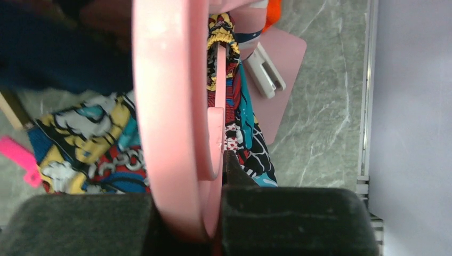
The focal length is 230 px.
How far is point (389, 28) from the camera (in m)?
0.49
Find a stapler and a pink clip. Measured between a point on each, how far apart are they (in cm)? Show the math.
Stapler: at (266, 77), depth ≈ 41.7 cm
Pink clip: at (13, 150), depth ≈ 37.6 cm
Offset across the image ≈ 44.0 cm
Depth offset = 41.7 - 37.6 = 4.1 cm
Distance = √(offset across the image² + depth offset²) = √(44.0² + 4.1²) = 44.2 cm
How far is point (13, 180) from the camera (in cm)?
38.4
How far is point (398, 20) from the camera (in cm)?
47.2
